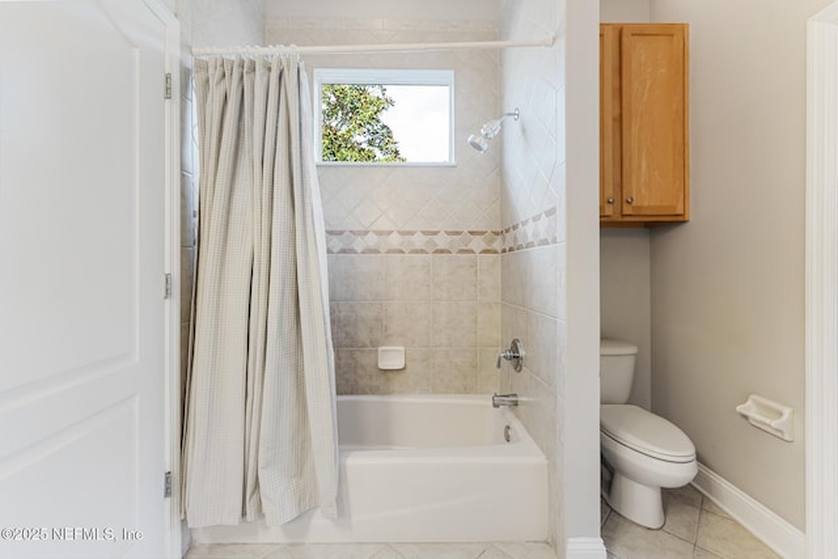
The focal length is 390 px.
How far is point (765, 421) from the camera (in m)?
1.530
